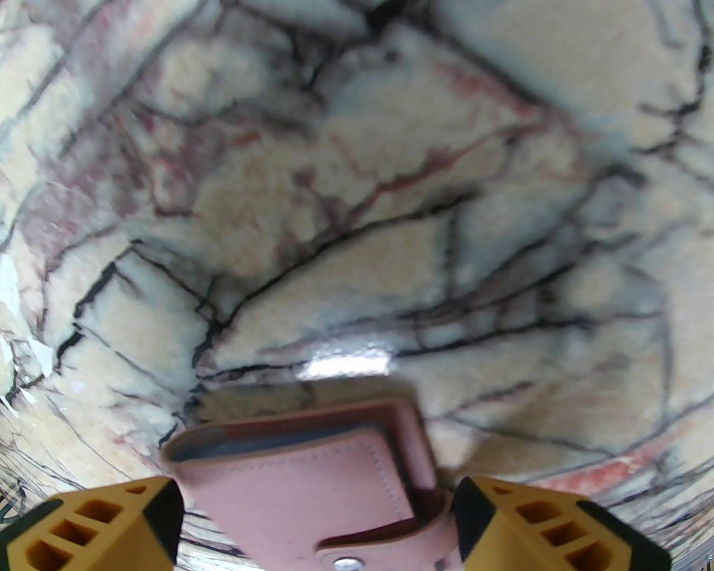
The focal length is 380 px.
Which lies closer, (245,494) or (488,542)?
(488,542)

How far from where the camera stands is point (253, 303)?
91mm

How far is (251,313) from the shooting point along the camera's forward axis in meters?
0.092

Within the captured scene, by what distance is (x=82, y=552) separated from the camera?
0.045 m

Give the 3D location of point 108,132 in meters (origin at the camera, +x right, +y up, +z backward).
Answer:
(-0.058, 0.042, -0.082)

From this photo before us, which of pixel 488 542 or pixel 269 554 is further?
pixel 269 554

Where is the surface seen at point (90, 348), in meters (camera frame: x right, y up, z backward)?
(-0.084, -0.022, -0.115)

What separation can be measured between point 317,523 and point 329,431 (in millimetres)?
33

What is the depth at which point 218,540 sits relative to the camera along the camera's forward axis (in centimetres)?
15.2

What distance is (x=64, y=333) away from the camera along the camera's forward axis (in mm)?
117

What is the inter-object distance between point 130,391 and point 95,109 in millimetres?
95

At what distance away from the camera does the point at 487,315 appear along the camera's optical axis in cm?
7.8

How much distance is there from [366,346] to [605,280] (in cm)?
6.1

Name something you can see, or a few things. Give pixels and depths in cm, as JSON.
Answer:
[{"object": "card holder", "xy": [289, 479], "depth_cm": 8.9}]

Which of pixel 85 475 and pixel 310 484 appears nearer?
pixel 310 484

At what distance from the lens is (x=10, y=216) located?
10.4 cm

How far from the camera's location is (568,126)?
58 mm
